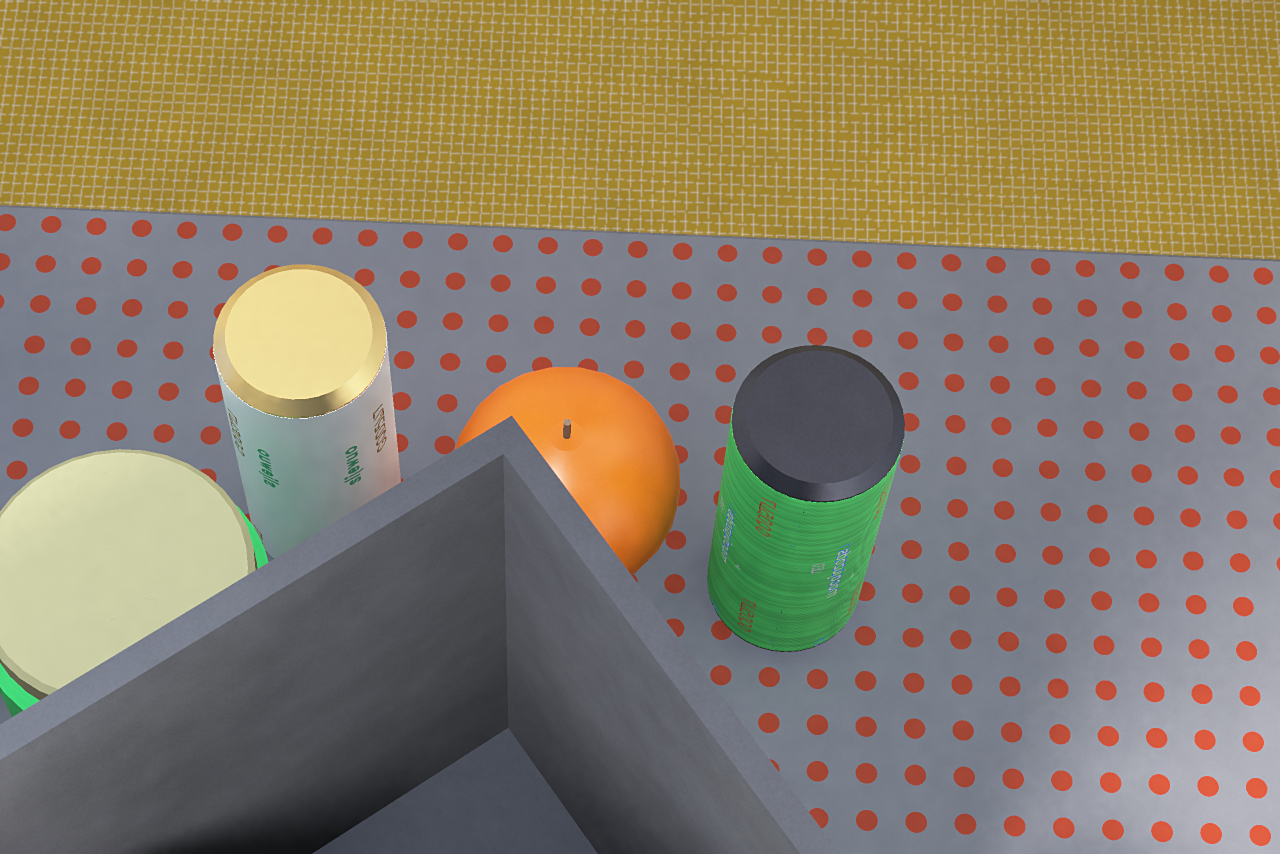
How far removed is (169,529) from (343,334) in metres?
0.085

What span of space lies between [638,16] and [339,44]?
0.767ft

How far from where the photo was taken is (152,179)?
6.770 feet

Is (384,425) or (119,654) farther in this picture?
(384,425)

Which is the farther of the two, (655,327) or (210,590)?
(655,327)

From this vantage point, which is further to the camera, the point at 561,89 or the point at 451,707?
the point at 561,89

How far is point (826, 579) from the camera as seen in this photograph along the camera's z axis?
88.3 cm

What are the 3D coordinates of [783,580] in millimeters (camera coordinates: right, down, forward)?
(46, 49, 883)

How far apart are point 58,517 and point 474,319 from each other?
23.3cm

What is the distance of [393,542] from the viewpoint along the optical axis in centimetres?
73.1

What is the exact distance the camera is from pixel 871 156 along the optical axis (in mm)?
2096

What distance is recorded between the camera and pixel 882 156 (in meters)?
2.096

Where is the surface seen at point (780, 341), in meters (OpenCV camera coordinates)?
(0.051, -0.031, 0.995)

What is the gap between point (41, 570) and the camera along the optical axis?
2.598ft

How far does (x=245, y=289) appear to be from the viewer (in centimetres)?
84.5

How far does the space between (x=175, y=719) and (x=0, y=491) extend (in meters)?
0.249

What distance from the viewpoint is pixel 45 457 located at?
0.964 metres
